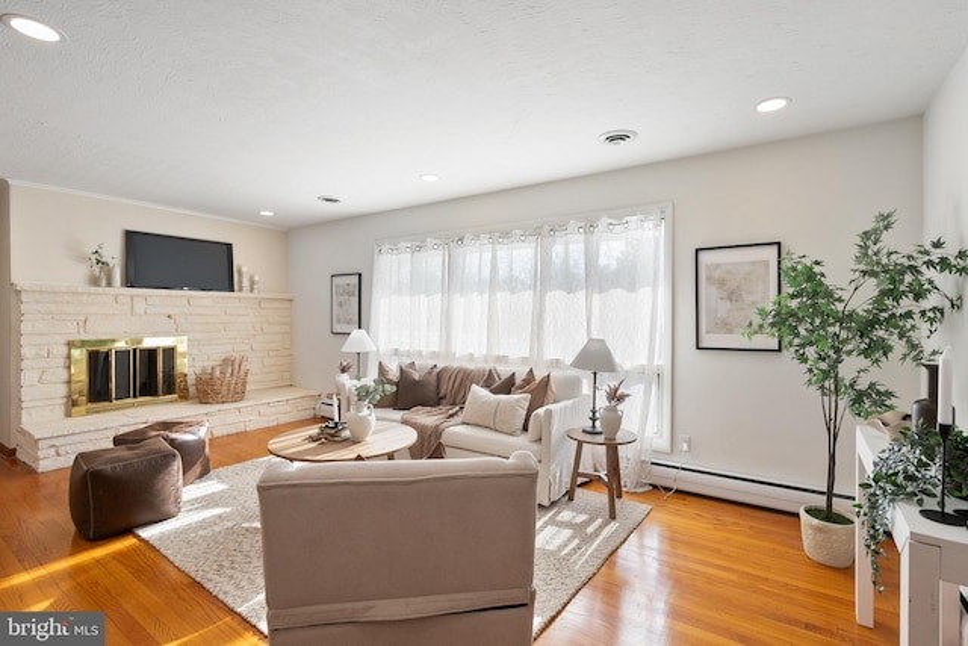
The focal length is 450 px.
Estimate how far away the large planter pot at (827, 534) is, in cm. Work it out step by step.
Edges: (822, 506), (822, 565)
Actual size ≈ 31.6 cm
Size in the image = 565 - 506 = 59 px
Depth = focal length × actual size / size in the image = 450 × 31.6 / 59 = 241.0 cm
